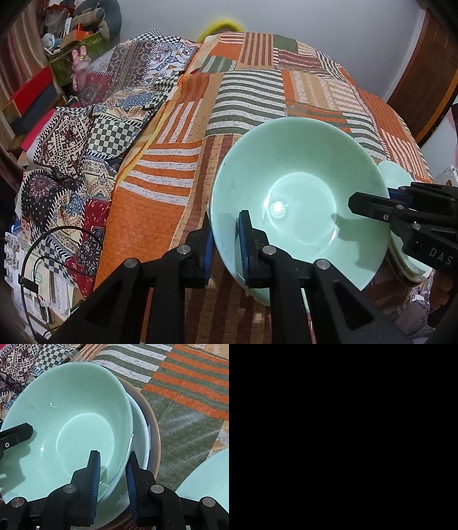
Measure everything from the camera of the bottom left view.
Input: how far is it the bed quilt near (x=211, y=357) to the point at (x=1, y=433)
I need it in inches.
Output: 11.2 in
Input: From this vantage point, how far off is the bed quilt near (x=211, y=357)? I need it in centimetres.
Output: 20.1 cm
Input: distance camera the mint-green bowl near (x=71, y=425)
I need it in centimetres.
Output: 18.3 cm
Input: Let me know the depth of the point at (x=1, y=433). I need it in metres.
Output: 0.139 m
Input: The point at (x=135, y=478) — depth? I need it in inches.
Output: 3.7 in
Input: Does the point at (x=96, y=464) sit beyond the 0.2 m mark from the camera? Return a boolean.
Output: False
